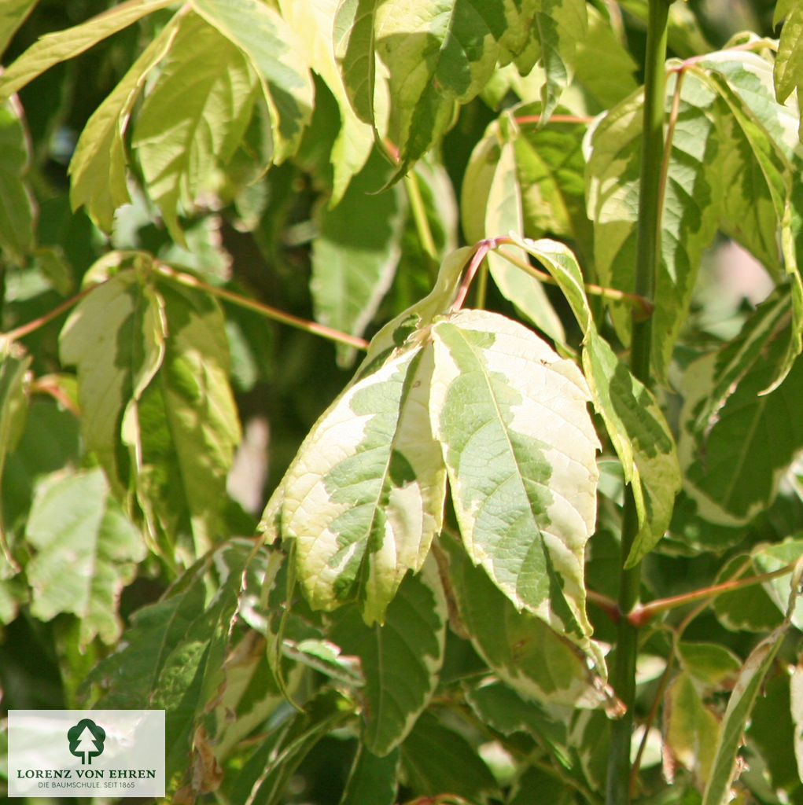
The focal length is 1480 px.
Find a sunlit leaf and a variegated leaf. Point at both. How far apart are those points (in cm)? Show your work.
Sunlit leaf: at (622, 408), depth ≈ 34.9 cm
Variegated leaf: at (517, 461), depth ≈ 32.7 cm
Difference across the image ≈ 2.9 cm
Depth difference = 34.9 - 32.7 = 2.2 cm
Straight-line distance = sqrt(difference across the image^2 + depth difference^2) = sqrt(2.9^2 + 2.2^2) = 3.6 cm
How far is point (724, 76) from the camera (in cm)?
38.5
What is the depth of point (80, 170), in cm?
40.5
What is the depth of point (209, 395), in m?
0.455
